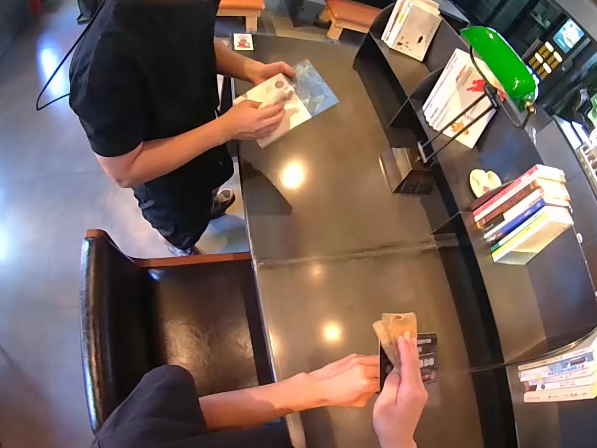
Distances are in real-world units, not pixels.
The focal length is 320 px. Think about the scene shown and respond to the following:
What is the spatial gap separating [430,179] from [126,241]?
1.43 meters

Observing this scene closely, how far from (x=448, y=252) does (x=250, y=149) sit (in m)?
0.66

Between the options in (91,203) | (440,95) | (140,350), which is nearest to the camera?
(140,350)

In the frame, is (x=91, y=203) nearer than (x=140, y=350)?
No

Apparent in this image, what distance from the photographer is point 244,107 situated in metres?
0.60

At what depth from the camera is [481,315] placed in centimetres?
81.9

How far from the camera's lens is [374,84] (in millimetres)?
1178

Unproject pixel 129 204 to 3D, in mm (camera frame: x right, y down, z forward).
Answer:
(-1017, -131, 1746)

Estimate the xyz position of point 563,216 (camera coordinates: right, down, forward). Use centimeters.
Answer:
(66.8, -3.1, 61.1)

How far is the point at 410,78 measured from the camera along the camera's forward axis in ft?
3.45

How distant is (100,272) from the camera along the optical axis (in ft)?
1.99

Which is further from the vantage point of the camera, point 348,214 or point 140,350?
point 348,214

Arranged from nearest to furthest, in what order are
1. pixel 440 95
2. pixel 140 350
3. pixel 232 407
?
pixel 232 407, pixel 140 350, pixel 440 95

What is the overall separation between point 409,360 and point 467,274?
0.60 metres

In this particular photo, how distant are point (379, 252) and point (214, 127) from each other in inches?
19.79

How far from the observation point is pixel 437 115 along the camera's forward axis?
2.890 feet

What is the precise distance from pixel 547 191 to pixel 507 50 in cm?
33.3

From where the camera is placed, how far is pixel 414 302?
92.8cm

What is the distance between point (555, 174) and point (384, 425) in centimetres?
70.6

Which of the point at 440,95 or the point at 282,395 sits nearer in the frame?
the point at 282,395

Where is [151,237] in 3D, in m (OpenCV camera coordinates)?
(-0.807, 0.064, 1.640)

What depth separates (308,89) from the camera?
709mm

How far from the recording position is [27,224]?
1.33 meters
